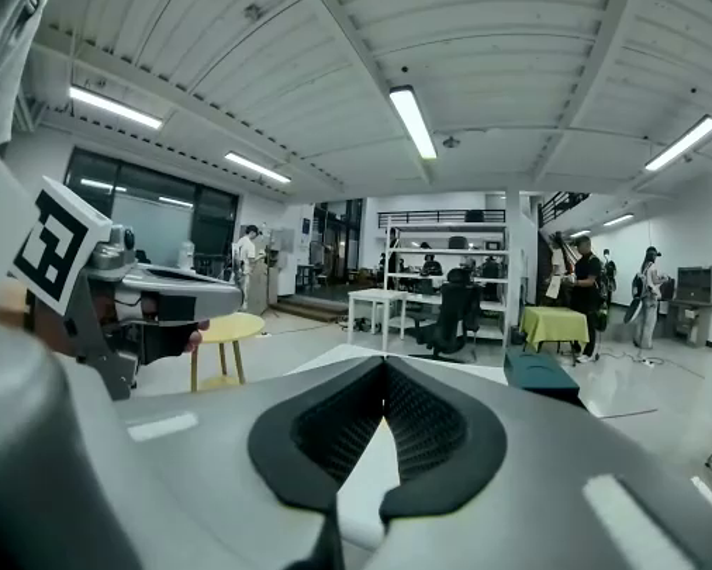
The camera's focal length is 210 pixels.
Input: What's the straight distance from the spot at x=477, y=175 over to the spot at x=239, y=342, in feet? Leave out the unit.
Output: 15.2
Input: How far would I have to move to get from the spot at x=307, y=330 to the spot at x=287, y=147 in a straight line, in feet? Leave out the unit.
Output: 9.6
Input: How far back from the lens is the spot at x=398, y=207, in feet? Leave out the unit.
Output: 16.8
